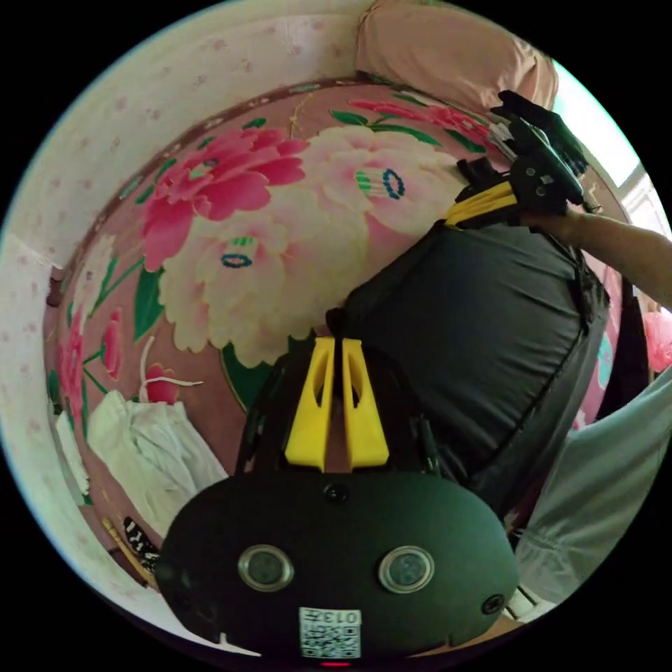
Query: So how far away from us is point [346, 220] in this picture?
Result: approximately 0.269 metres
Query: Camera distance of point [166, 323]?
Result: approximately 0.259 metres
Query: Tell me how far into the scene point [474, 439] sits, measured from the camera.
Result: approximately 0.197 metres
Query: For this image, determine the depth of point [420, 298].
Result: approximately 0.235 metres
